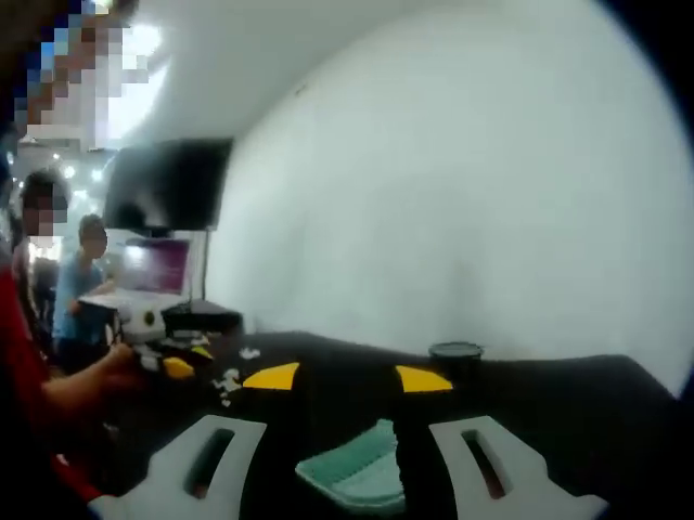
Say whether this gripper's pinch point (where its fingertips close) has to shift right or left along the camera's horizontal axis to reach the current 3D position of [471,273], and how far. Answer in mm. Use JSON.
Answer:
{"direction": "right", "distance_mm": 309}

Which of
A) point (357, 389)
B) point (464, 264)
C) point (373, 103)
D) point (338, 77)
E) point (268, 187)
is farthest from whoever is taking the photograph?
point (268, 187)

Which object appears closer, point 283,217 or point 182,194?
point 182,194

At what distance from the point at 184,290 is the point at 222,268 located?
1.382 m

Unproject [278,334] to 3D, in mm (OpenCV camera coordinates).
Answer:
(-278, 289, 861)

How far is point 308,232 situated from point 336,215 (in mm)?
186

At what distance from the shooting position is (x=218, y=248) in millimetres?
2083

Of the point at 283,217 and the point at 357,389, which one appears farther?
the point at 283,217

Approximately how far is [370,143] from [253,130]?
5.425 feet

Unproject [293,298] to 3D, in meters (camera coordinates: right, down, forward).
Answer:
(-0.257, 0.172, 1.062)

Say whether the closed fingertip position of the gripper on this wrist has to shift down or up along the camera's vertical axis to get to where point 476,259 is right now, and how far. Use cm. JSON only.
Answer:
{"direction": "up", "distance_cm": 6.3}

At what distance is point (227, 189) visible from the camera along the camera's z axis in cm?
210.5

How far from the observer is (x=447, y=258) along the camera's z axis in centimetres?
58.3

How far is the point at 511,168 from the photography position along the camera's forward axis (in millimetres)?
454

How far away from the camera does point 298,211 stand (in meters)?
1.092

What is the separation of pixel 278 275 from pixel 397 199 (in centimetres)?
75.9

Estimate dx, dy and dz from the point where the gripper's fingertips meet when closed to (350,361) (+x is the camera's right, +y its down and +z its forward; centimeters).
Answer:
(-0.3, 19.9, 42.4)

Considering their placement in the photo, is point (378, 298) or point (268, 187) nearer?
point (378, 298)

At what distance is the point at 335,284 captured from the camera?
2.868ft

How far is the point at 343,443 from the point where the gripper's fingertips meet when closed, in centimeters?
17.9

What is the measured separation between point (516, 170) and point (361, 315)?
26.25 inches

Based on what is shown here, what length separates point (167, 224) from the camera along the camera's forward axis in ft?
2.093

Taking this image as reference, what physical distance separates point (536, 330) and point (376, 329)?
1.609 ft

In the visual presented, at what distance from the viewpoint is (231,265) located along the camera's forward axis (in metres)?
1.738

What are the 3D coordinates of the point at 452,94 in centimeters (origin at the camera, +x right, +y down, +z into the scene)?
(35.5, -56.7, 55.9)

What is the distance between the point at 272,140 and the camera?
1.446 m

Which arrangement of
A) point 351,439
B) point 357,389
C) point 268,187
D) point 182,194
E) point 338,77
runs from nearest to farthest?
point 351,439
point 357,389
point 182,194
point 338,77
point 268,187
